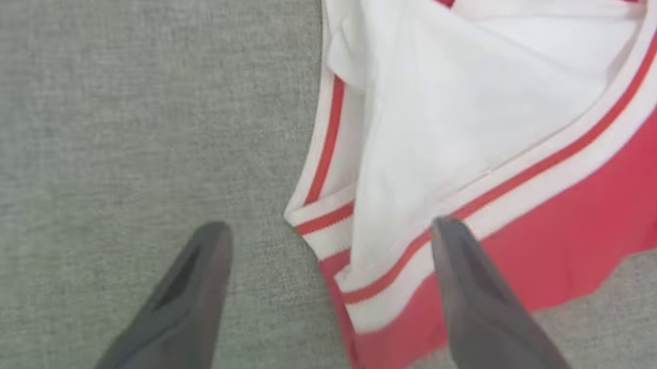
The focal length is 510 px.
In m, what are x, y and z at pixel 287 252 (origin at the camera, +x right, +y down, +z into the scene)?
(-0.013, 0.021, 0.160)

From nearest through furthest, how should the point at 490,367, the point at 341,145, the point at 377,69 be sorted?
the point at 490,367 → the point at 377,69 → the point at 341,145

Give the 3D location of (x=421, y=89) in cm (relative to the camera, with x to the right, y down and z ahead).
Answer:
(2.7, -2.8, 14.8)

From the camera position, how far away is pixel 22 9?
0.541 feet

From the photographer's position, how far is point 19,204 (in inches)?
6.00

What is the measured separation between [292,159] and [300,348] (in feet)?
0.195

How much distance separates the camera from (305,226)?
0.161 meters

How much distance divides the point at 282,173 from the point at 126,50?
0.207ft

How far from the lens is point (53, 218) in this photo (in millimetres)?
153

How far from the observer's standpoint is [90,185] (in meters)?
0.156

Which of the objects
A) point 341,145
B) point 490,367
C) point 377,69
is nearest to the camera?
point 490,367

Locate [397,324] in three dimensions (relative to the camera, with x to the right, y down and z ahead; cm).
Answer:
(2.0, 4.1, 14.7)

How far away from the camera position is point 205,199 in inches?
6.27

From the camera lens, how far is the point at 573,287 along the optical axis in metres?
0.155

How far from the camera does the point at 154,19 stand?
6.66 inches

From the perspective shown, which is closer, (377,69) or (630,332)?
(377,69)

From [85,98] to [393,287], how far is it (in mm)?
110

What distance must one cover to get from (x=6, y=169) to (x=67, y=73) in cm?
3.4

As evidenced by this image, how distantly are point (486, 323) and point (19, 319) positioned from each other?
0.134m

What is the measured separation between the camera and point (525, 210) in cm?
14.8

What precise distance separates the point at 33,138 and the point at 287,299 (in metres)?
0.091

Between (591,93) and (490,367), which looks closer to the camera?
(490,367)

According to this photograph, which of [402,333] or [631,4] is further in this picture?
[631,4]
